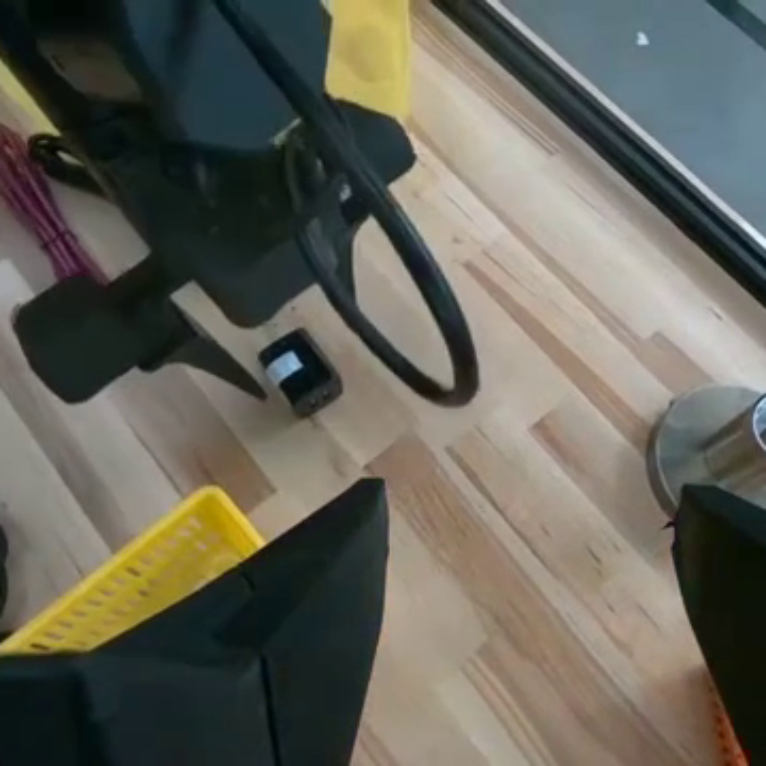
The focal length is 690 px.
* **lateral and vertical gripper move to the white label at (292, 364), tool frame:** left by 10.9 cm / down by 6.5 cm
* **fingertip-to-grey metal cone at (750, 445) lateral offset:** right by 13.4 cm
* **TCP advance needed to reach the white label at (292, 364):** 26.2 cm
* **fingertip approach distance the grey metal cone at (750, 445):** 23.2 cm
